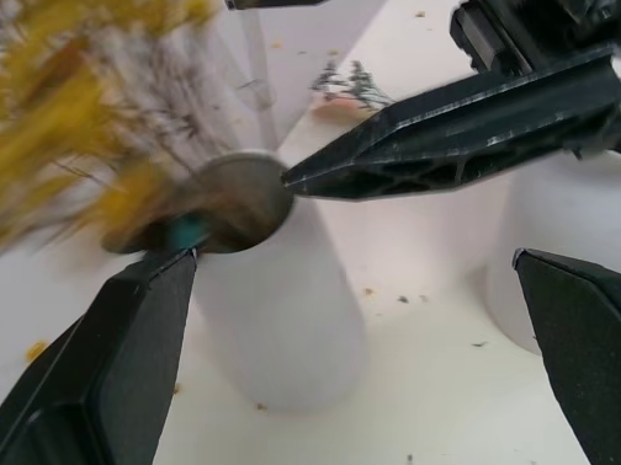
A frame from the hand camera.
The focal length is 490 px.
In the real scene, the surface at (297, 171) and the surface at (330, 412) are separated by 0.191 m, point to point.
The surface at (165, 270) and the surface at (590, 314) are 0.071 m apart.
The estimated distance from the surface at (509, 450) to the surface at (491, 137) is 0.204 m.
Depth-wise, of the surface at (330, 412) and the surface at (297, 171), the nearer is the surface at (297, 171).
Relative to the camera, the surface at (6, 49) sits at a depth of 0.100 m.
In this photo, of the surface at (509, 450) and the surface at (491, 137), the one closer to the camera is the surface at (491, 137).
